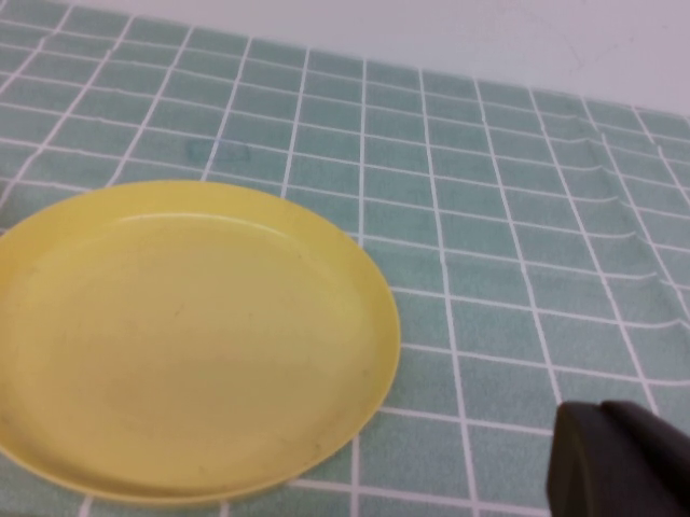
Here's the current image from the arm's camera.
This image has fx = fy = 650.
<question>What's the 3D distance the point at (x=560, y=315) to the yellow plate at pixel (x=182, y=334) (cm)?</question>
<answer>20.0 centimeters.</answer>
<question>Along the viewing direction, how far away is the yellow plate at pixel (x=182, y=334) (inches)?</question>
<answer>11.8 inches.</answer>
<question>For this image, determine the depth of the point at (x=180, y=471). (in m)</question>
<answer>0.249 meters.</answer>
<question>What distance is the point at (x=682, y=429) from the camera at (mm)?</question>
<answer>314 millimeters.</answer>
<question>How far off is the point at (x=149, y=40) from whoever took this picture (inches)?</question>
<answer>19.5 inches.</answer>
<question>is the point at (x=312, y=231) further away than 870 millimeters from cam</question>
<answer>No.</answer>
